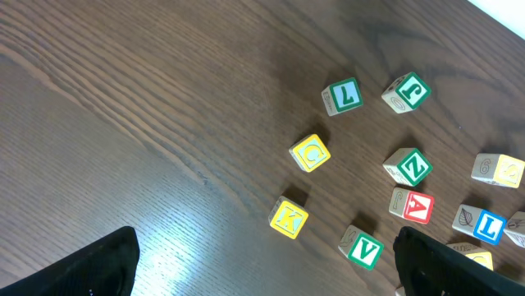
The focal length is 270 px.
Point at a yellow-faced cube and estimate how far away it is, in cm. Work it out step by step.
Location: (308, 151)
Opposite edges: (297, 162), (323, 144)
Size in the image = √((323 − 297)² + (162 − 144)²) = 32 px
Physical size ≈ 3.2 cm
Depth = focal length × physical size ÷ size in the image = 270 × 3.2 ÷ 32 = 27.0 cm
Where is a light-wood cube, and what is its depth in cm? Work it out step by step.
Location: (498, 168)
Opposite edges: (493, 184), (502, 155)
Size in the image = √((502 − 493)² + (184 − 155)²) = 30 px
Physical size ≈ 3.2 cm
Depth = focal length × physical size ÷ size in the image = 270 × 3.2 ÷ 30 = 28.8 cm
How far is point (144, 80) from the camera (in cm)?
29.2
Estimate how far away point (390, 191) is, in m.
0.305
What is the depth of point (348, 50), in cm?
30.4
